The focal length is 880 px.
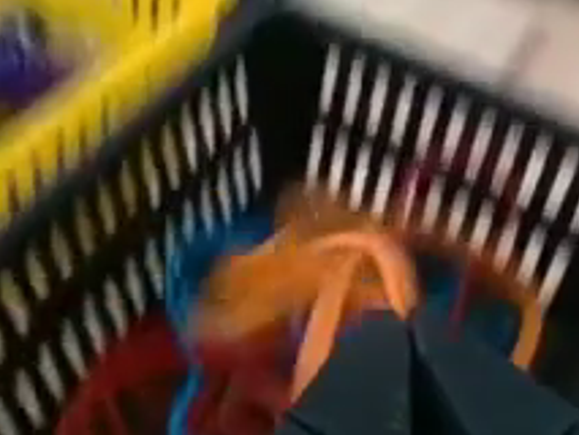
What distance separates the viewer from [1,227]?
0.186 meters

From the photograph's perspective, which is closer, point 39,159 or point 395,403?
point 395,403

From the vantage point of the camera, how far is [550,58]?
1.677ft

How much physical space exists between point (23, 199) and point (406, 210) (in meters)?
0.099

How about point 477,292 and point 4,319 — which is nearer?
point 4,319

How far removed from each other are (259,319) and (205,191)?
37mm

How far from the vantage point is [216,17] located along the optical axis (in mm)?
226

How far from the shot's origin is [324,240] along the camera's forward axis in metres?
0.229

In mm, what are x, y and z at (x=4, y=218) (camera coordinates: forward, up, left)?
(190, 0, 60)

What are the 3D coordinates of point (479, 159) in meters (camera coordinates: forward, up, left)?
(0.217, 0.015, -0.047)

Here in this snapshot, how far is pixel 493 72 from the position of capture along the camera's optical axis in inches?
19.71

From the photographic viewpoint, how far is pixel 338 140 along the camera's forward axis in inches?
9.29

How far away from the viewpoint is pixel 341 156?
0.783 ft

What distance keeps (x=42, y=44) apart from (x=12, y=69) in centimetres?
1.5

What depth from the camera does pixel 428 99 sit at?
0.216 metres

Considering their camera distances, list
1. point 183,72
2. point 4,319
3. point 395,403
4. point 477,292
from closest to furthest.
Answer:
point 395,403
point 4,319
point 183,72
point 477,292

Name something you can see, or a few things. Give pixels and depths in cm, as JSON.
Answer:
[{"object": "black basket", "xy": [539, 207], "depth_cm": 21.4}]

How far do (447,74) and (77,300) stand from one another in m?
0.102
